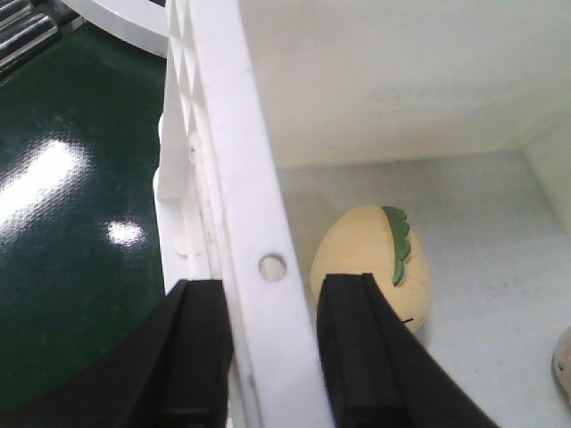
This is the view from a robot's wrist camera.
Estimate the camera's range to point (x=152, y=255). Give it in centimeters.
36.4

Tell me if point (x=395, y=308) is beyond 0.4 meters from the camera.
no

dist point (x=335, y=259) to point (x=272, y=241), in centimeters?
18.6

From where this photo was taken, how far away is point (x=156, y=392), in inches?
2.8

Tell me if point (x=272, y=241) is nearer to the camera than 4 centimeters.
no

